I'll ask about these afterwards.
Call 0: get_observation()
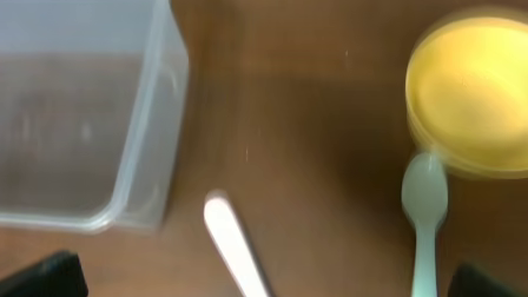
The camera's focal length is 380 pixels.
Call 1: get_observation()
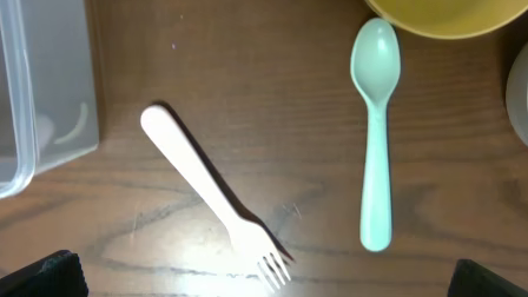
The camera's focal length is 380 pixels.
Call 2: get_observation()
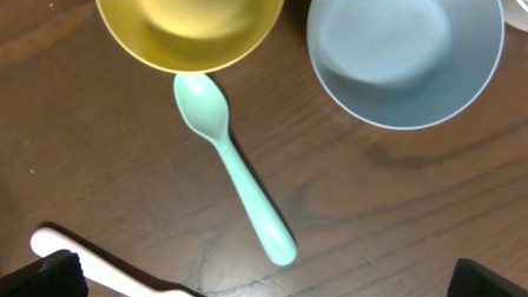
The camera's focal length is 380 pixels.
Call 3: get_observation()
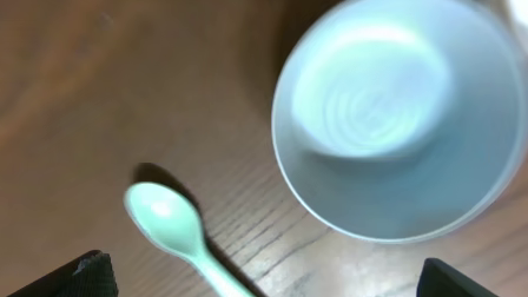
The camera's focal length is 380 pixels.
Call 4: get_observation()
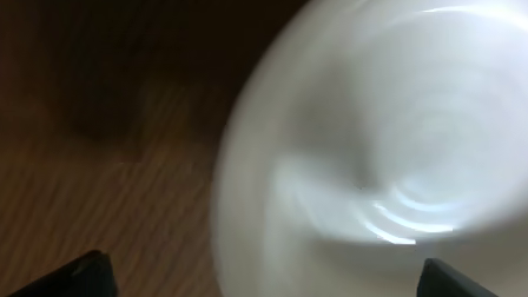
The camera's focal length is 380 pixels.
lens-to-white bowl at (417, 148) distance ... 11 cm
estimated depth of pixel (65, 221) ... 13 cm
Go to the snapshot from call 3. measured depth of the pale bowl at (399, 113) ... 22 cm
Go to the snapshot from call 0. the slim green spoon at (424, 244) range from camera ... 28 cm
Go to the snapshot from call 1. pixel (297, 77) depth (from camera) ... 27 cm
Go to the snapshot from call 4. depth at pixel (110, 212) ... 12 cm
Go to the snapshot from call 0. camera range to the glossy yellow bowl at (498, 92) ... 31 cm
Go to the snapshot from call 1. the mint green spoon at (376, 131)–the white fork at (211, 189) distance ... 12 cm
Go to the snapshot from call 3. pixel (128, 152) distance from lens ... 23 cm
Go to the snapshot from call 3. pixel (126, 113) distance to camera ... 22 cm
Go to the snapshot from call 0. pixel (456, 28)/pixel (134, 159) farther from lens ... pixel (456, 28)
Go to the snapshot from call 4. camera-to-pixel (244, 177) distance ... 12 cm
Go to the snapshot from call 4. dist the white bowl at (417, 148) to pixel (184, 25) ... 7 cm
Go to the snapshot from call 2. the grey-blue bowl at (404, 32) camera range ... 28 cm
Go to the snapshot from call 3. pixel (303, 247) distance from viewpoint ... 24 cm
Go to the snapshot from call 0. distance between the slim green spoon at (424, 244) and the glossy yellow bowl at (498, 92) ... 14 cm
